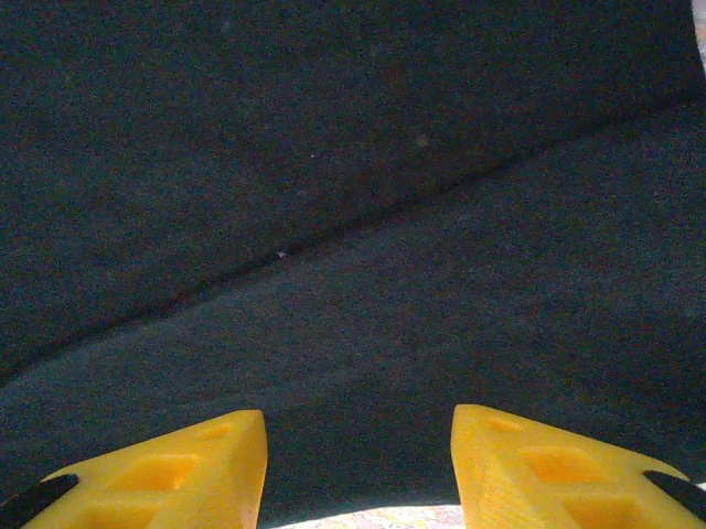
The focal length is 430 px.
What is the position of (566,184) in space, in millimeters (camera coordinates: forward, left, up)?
(126, -62, 24)

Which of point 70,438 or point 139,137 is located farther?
point 70,438

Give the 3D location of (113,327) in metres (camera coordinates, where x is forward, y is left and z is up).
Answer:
(0.180, 0.101, -0.026)

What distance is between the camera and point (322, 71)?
0.132m

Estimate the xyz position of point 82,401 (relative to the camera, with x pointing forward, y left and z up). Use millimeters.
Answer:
(196, 125, -63)

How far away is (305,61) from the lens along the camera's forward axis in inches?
5.19

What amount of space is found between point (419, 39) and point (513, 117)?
35 mm

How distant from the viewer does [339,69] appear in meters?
0.130

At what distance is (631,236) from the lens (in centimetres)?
12.6

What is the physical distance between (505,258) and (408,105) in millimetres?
56

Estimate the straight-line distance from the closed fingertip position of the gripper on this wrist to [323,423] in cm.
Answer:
8.3

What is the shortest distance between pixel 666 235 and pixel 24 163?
0.224m

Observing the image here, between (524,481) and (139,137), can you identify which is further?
(139,137)

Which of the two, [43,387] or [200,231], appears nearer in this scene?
[200,231]

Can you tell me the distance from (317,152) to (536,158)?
0.067m

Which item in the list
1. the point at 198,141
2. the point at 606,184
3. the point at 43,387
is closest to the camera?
the point at 606,184

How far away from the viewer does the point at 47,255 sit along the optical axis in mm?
174

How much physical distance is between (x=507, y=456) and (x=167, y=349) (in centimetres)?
14.9

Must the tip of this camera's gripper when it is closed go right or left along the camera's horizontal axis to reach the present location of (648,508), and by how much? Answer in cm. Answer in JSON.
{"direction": "right", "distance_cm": 3.7}

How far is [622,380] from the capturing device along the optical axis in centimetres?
13.9

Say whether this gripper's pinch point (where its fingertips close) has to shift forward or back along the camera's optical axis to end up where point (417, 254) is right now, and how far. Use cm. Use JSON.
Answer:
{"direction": "forward", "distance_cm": 4.8}

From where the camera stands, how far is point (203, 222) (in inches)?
6.13

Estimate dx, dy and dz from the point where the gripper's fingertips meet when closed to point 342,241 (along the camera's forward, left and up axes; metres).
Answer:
(0.053, 0.005, 0.043)

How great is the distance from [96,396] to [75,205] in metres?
0.087

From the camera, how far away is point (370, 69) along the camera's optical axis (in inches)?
5.06

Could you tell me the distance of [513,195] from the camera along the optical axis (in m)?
0.130

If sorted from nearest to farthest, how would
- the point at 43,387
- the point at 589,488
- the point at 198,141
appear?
the point at 589,488 → the point at 198,141 → the point at 43,387
